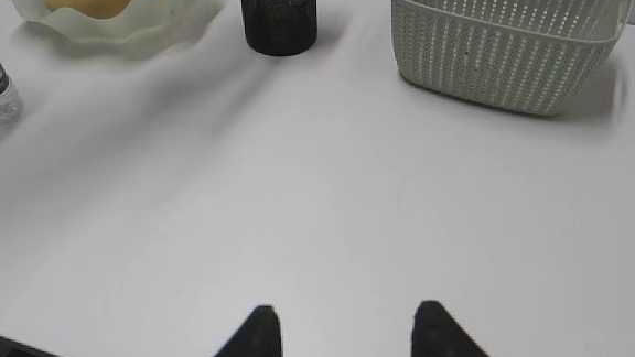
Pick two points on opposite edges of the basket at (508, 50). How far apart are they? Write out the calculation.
Real span ≈ 18.2 cm
Edges: (395, 52), (610, 52)
Span in the image = 610 - 395 = 215 px
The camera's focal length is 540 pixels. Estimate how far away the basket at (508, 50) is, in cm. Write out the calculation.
Depth = focal length × real span / span in the image = 540 × 18.2 / 215 = 45.7 cm
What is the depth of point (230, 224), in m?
0.41
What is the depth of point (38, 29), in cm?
56.5
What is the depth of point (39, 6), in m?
0.54
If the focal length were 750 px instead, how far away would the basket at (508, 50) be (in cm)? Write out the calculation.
Depth = focal length × real span / span in the image = 750 × 18.2 / 215 = 63.5 cm
